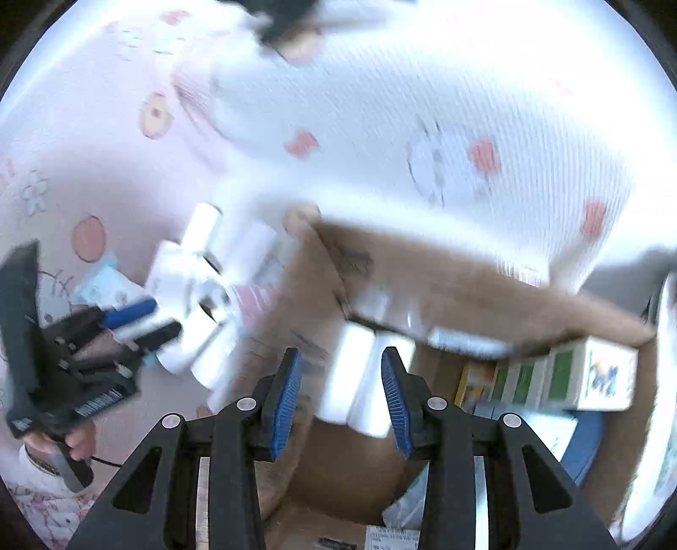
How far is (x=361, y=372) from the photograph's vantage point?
28.2 cm

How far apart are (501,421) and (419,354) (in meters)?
0.227

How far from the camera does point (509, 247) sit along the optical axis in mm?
326

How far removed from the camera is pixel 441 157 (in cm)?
25.7

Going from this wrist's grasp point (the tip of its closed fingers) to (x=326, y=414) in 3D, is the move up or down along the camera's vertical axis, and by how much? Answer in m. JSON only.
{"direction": "down", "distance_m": 0.109}

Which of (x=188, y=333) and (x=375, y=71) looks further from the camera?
(x=188, y=333)

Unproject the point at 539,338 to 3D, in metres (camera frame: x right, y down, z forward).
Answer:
(0.159, 0.043, 0.161)

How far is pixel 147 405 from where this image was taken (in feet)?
0.930

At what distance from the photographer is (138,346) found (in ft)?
0.416

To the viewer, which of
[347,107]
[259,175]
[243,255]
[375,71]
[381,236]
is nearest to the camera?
[381,236]

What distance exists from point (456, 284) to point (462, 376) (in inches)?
6.52

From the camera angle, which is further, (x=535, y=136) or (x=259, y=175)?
(x=259, y=175)

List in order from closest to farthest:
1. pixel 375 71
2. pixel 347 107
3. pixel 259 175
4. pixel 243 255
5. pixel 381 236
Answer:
pixel 381 236
pixel 375 71
pixel 347 107
pixel 243 255
pixel 259 175

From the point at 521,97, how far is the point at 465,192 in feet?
0.492

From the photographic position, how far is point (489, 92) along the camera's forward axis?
0.532 feet

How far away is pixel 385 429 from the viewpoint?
0.843 feet

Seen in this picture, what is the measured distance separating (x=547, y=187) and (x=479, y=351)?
0.200 m

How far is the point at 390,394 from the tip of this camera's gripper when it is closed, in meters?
0.039

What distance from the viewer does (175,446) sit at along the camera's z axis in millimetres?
53

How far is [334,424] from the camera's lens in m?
0.263

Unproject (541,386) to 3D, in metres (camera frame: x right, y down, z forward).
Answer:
(0.159, 0.080, 0.149)

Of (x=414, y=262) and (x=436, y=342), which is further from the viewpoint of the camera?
(x=436, y=342)

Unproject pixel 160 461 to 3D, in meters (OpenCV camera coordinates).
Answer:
(-0.050, 0.049, 0.046)

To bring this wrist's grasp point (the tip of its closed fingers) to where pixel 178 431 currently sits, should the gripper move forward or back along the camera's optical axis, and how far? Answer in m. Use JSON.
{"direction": "back", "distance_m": 0.070}

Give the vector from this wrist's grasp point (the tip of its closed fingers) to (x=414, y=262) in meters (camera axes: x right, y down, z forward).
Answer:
(0.044, -0.050, 0.025)

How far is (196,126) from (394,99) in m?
0.313

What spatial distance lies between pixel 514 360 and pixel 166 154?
0.544 m
